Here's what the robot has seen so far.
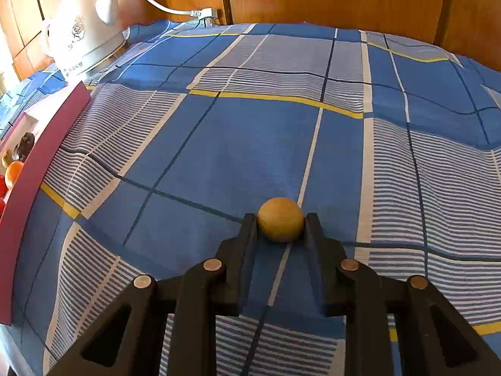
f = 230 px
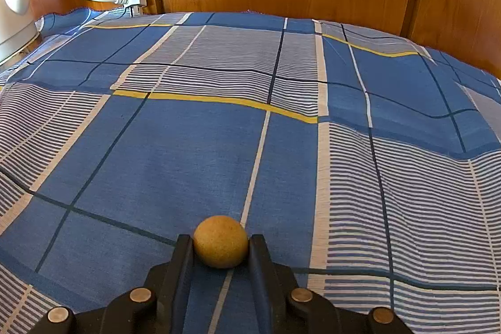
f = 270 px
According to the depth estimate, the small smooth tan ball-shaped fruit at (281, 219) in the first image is 4.3 inches from the camera.
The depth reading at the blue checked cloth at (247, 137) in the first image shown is 6.6 inches.
